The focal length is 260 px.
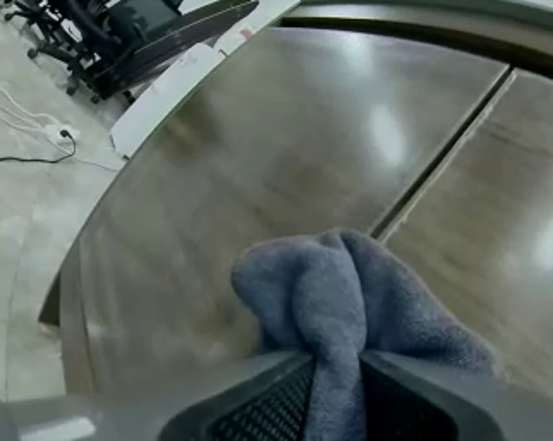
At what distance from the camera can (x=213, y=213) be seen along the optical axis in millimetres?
216

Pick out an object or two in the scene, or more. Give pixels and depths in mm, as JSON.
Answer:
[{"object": "cloth", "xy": [344, 308], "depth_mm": 101}]

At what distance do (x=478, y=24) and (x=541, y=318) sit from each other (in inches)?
9.56

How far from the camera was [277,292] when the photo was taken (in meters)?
0.118

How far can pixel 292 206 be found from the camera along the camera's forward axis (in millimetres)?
172

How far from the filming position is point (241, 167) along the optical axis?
22.3cm

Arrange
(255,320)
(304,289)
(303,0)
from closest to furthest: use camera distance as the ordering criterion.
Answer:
(304,289) < (255,320) < (303,0)

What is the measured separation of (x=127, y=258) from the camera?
268 mm

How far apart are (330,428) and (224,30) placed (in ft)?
9.505

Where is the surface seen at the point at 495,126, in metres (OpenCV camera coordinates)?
(0.126, -0.059, 0.112)

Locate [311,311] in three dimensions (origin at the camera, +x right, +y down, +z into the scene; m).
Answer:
(0.014, 0.039, 0.105)

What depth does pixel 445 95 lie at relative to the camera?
14.3 centimetres

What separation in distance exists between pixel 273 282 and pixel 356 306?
0.130 feet

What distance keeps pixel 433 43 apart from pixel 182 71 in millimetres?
1591

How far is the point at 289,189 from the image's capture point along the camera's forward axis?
18.1 cm

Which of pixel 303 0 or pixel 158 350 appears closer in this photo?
pixel 158 350

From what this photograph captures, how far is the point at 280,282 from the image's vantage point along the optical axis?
0.390ft

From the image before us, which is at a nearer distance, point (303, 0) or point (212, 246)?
point (212, 246)
